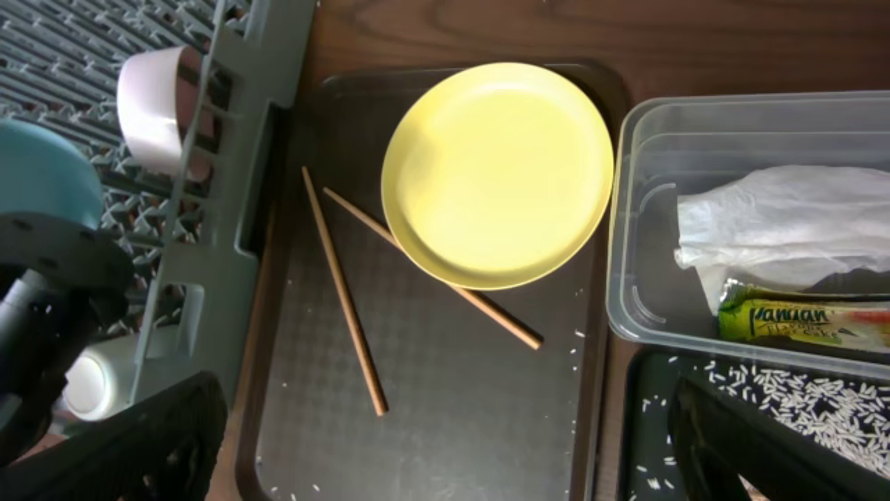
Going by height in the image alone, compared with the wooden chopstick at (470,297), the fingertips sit lower.
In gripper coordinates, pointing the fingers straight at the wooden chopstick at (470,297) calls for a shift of 2.2 cm right and 11.3 cm down.
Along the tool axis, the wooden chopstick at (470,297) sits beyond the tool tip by 24.0 cm.
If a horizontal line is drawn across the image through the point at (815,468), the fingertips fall above it.
